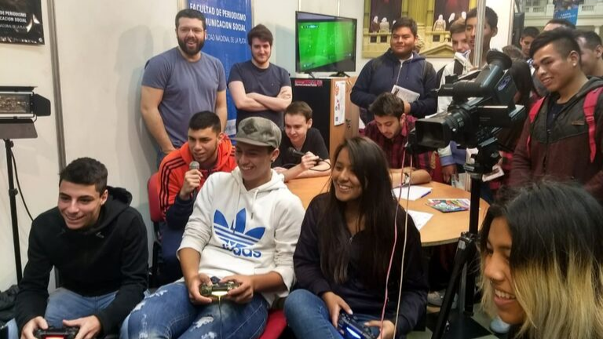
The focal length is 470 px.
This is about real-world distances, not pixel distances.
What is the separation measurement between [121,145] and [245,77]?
1082mm

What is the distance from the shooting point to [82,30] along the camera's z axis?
2.58m

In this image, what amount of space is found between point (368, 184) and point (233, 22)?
2690 millimetres

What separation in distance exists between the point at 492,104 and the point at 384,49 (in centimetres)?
460

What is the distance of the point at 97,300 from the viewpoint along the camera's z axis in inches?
69.2

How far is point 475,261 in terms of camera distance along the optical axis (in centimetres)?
167

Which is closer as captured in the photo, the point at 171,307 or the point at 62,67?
the point at 171,307

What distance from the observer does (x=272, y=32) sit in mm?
4531

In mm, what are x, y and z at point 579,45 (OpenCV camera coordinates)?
(1248, -559, 2098)

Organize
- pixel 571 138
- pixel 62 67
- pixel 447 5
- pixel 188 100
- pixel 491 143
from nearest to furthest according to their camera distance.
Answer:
pixel 491 143 < pixel 571 138 < pixel 62 67 < pixel 188 100 < pixel 447 5

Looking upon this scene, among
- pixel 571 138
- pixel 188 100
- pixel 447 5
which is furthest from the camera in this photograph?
pixel 447 5

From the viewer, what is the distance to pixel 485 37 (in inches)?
137

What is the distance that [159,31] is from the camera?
10.3 ft

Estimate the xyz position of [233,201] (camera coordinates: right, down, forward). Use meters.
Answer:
(-0.27, 0.13, 1.89)

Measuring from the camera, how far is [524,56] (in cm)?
353

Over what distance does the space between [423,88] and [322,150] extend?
100cm

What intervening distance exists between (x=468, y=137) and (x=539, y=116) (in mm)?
822

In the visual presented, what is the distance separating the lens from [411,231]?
5.21ft

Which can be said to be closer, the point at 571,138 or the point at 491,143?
the point at 491,143

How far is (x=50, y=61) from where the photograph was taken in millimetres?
2436

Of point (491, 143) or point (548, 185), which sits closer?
point (548, 185)

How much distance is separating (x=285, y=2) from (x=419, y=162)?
2.71 meters

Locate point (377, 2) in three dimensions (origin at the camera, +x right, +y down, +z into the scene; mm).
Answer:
(932, -2053, 5742)
